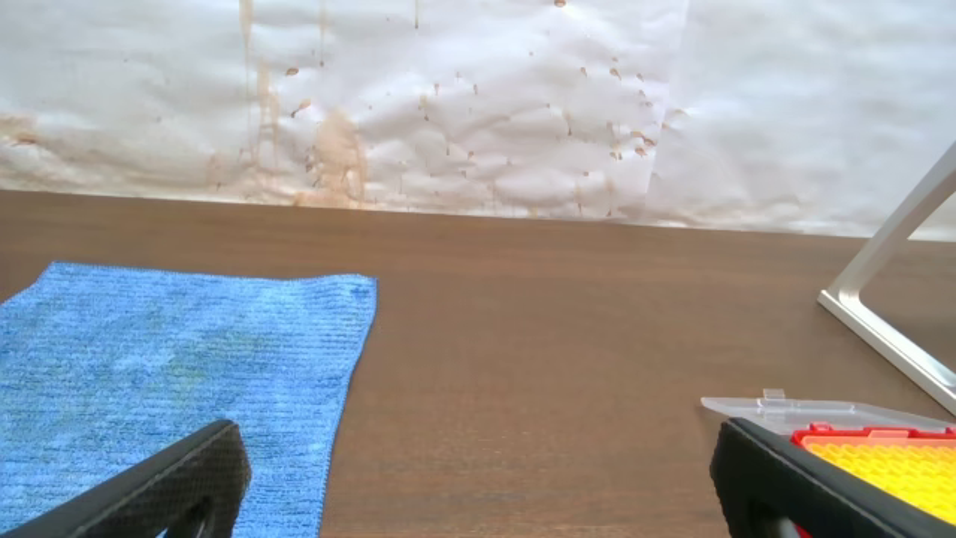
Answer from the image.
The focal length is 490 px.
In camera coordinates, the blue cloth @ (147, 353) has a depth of 14.0 inches.
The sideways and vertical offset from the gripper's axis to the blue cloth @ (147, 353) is 9.9 inches left and 5.5 inches down.
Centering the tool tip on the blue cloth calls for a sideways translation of 9.9 inches left.
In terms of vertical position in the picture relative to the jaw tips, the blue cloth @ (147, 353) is further up.
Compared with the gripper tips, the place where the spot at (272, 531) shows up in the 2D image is lower.
